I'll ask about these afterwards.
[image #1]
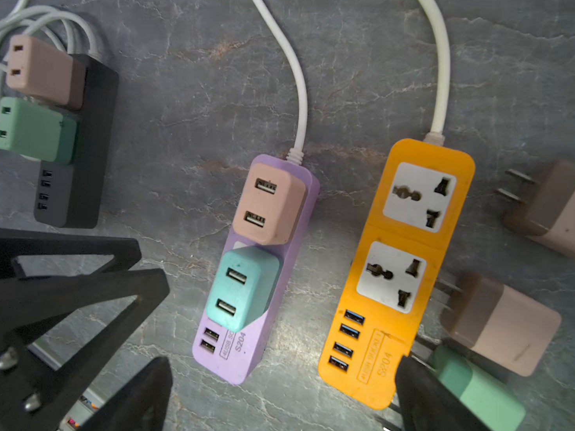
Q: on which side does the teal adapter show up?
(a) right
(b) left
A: b
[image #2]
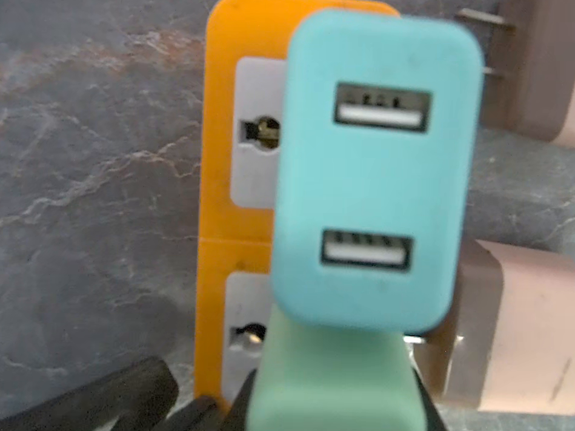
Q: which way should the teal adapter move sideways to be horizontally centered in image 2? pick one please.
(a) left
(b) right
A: a
